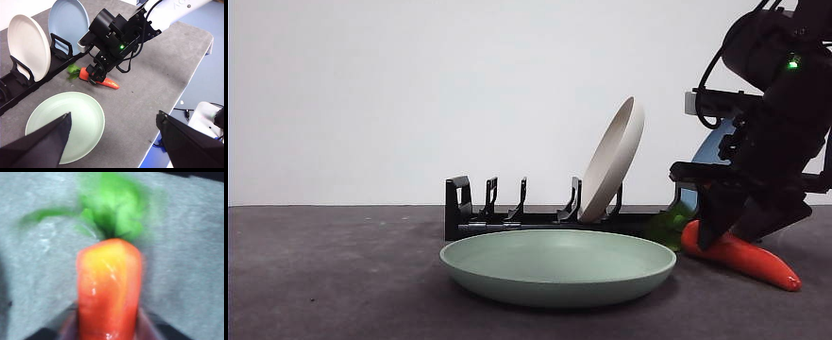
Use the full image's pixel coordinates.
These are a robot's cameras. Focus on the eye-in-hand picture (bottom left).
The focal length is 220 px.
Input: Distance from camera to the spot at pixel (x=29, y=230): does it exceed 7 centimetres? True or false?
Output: true
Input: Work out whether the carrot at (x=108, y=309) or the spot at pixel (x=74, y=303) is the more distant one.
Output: the spot at pixel (x=74, y=303)
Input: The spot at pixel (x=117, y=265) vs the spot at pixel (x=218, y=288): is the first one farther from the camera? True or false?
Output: false
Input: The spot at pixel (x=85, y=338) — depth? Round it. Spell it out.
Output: twelve centimetres
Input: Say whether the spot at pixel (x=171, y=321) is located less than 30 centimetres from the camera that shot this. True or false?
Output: true
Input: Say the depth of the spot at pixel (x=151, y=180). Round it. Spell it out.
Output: seventeen centimetres
